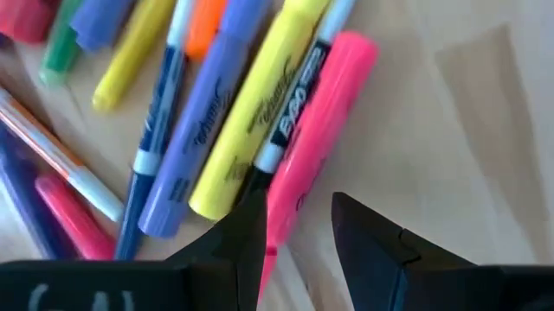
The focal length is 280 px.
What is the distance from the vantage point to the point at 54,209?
13.8 cm

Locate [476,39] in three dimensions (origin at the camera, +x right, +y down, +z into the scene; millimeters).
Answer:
(84, -51, 118)

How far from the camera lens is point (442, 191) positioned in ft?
0.408

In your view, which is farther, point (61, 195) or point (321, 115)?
point (61, 195)

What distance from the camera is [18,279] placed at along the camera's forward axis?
0.034 meters

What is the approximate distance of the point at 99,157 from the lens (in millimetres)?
141

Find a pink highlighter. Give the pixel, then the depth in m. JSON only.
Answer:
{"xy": [316, 130], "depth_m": 0.113}

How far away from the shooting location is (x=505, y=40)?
0.383 feet

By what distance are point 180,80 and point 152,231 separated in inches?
2.73

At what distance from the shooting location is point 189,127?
0.391ft

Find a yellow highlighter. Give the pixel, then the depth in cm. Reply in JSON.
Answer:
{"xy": [252, 113], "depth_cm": 11.5}

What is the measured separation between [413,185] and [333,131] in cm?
4.6

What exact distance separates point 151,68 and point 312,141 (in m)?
0.085

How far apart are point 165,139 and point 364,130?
0.299 feet

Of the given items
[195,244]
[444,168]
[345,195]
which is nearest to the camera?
[195,244]

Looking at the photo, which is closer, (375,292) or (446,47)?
(375,292)

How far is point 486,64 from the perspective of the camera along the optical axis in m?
0.118

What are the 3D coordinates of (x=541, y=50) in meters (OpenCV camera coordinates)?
(0.109, -0.045, 0.116)

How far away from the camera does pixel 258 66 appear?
11.5cm

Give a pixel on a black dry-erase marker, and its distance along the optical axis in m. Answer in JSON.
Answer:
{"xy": [290, 113], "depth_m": 0.118}
